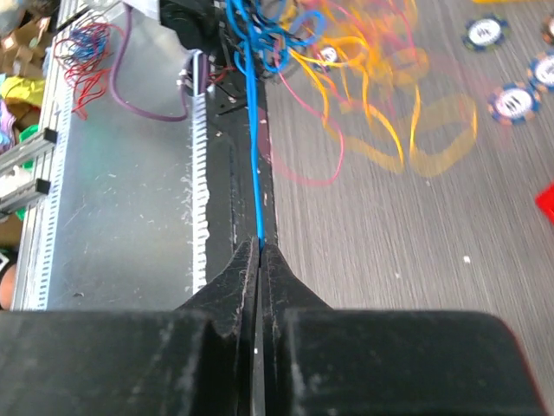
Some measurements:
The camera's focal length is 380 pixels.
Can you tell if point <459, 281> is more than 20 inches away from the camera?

no

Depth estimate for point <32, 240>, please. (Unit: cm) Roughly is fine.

around 71 centimetres

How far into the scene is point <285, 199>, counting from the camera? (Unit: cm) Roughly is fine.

around 45 centimetres

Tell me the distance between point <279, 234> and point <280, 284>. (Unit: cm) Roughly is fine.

around 34 centimetres

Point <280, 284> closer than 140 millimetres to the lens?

yes

